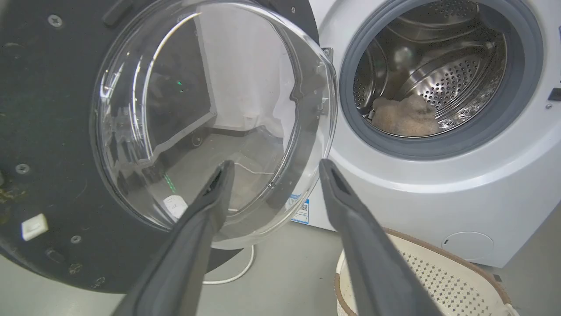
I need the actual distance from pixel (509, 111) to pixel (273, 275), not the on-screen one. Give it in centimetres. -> about 65.1 centimetres
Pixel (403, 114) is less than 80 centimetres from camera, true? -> yep
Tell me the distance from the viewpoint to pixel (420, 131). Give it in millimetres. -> about 581 millimetres
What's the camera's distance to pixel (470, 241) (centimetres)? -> about 52.0 centimetres
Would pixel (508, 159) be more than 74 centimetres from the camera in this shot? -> nope
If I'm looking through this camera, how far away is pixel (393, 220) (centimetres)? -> about 57.0 centimetres
